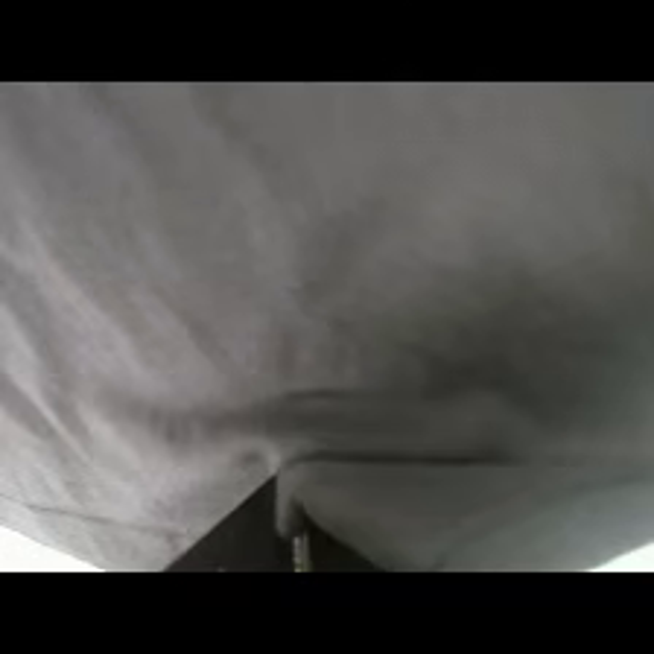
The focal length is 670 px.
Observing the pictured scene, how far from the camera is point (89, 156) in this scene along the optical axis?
147 millimetres

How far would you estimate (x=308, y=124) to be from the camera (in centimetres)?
12.2

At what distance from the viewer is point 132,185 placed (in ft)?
0.48

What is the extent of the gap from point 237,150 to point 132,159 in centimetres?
2.6

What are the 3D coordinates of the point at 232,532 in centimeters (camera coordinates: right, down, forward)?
(-1.1, 3.8, 14.8)

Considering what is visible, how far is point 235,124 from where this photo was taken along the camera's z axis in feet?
0.42

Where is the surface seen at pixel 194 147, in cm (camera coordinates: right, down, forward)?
(-1.8, -4.4, 13.5)

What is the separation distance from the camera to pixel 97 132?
0.14 m

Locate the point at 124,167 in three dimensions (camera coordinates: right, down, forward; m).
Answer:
(-0.035, -0.042, 0.145)

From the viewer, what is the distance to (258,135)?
0.419ft

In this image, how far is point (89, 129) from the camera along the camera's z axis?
0.14m

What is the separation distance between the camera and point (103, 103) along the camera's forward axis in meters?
0.14

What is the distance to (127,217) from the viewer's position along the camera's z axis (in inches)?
6.03
